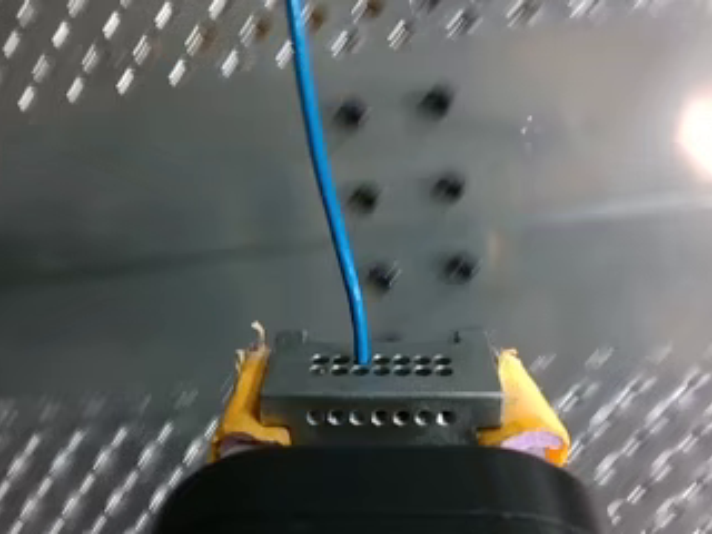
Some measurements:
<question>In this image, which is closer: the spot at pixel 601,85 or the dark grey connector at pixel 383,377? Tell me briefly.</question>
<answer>That's the dark grey connector at pixel 383,377.</answer>
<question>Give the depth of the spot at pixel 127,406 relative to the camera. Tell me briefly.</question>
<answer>I'd say 27.3 cm.</answer>
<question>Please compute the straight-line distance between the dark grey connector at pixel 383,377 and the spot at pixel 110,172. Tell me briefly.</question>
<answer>Roughly 17.8 cm in a straight line.</answer>
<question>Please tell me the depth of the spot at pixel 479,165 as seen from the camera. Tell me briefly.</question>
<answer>I'd say 23.4 cm.</answer>
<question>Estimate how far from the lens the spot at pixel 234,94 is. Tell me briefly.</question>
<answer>The spot at pixel 234,94 sits about 24.1 cm away.</answer>
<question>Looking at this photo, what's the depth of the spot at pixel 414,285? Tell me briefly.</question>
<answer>24.5 cm.</answer>
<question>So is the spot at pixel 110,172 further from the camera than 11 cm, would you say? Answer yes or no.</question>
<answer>yes</answer>
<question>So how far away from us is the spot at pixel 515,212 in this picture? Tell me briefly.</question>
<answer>Roughly 23.5 cm from the viewpoint.</answer>
